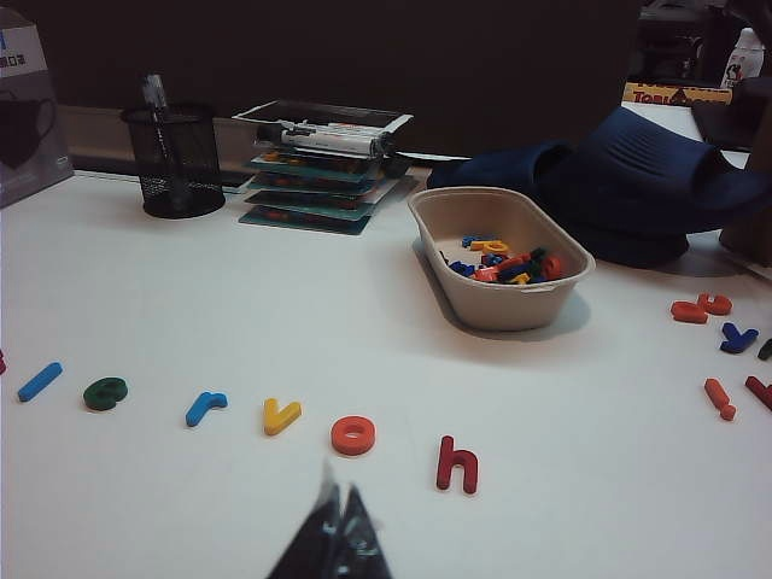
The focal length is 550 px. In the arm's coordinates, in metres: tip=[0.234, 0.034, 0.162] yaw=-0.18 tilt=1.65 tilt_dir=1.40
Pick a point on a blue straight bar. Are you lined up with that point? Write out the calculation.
Blue straight bar: at (39, 381)
Going straight down, the gripper lands: below the picture
Offset right in the picture: about -0.210 m
Offset up in the picture: about 0.201 m
Picture right, in the arm's axes = (cos(yaw), sin(yaw)) = (cos(-0.18), sin(-0.18)) = (0.984, -0.179)
Picture up, in the arm's axes = (-sin(yaw), cos(yaw)) = (0.179, 0.984)
Move = offset right * picture right + offset up * picture up = -0.210 * (0.984, -0.179) + 0.201 * (0.179, 0.984) = (-0.171, 0.235) m
New position = tip + move = (0.234, 0.034) + (-0.171, 0.235) = (0.063, 0.269) m
Distance to move = sqrt((-0.171)^2 + 0.235^2) = 0.291 m
Lined up (within 0.02 m)? 0.291 >= 0.02, so no
